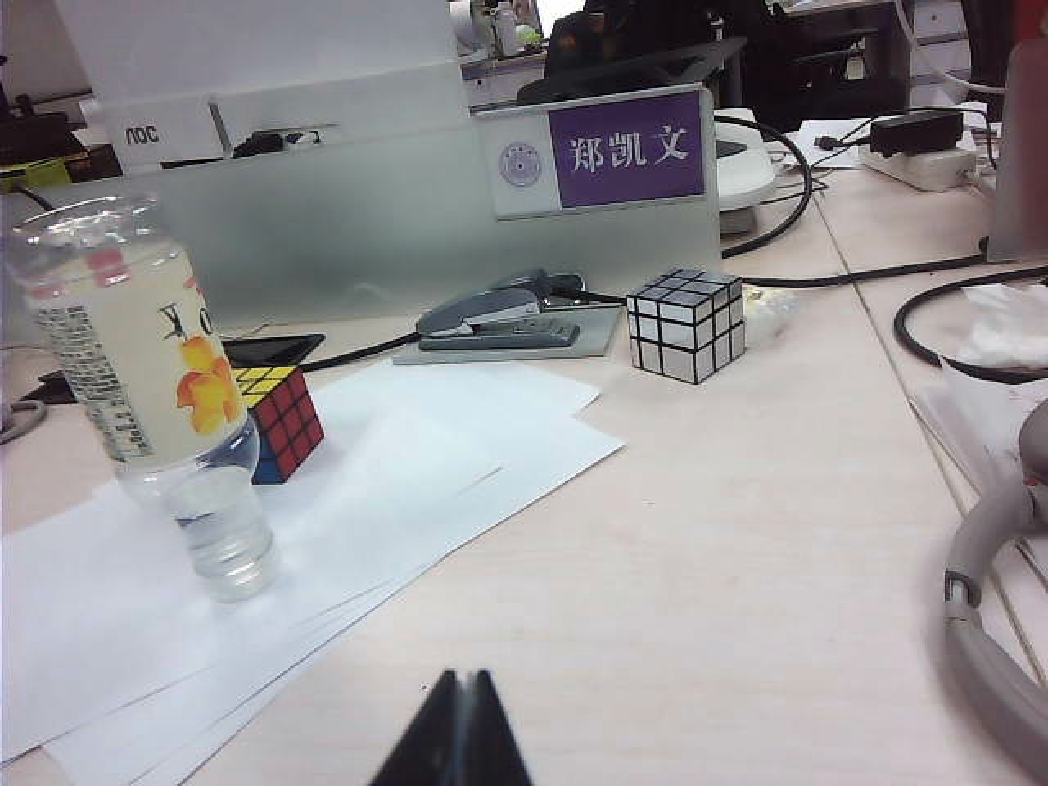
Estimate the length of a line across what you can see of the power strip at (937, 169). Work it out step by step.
Actual span ≈ 12.0 cm
Opposite edges: (869, 168), (974, 170)
Apparent span = sqrt((974 - 869)^2 + (170 - 168)^2) = 105 px
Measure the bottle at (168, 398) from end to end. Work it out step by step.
Actual span ≈ 20.1 cm
Opposite edges: (70, 207), (265, 585)
Apparent span = sqrt((265 - 70)^2 + (585 - 207)^2) = 425 px
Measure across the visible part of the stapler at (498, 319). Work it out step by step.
Actual span ≈ 5.3 cm
Opposite edges: (498, 283), (499, 348)
Apparent span = sqrt((499 - 498)^2 + (348 - 283)^2) = 65 px
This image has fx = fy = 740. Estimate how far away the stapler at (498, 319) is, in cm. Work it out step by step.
Depth = focal length * actual span / apparent span = 740 * 5.3 / 65 = 60.3 cm
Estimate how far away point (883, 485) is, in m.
0.379
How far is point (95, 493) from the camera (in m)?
0.511
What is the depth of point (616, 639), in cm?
32.0
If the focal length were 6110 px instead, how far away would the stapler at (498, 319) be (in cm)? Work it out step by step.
Depth = focal length * actual span / apparent span = 6110 * 5.3 / 65 = 498.2 cm
